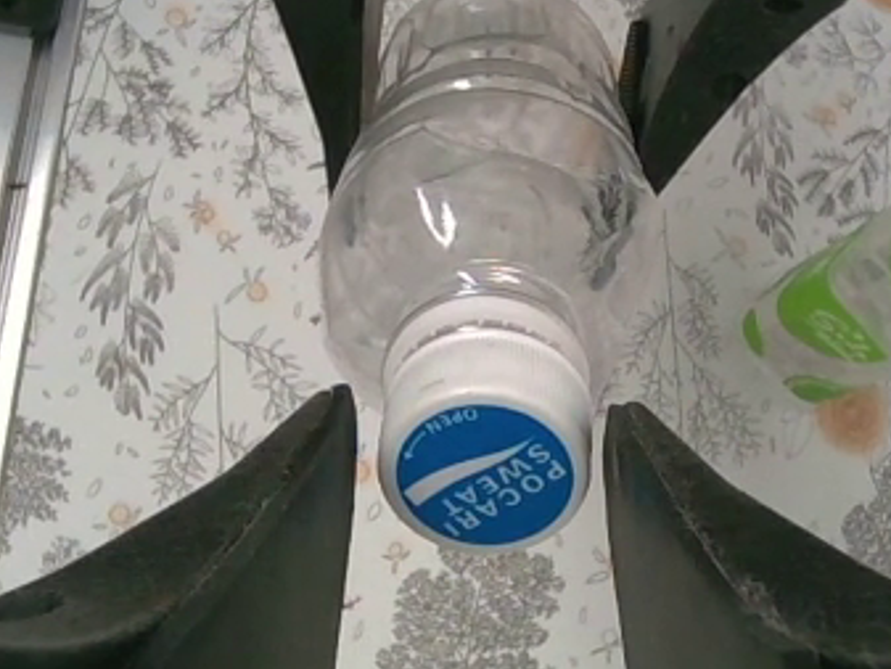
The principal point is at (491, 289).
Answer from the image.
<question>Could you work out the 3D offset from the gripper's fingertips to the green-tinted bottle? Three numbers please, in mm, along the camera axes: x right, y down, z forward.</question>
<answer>147, -17, 258</answer>
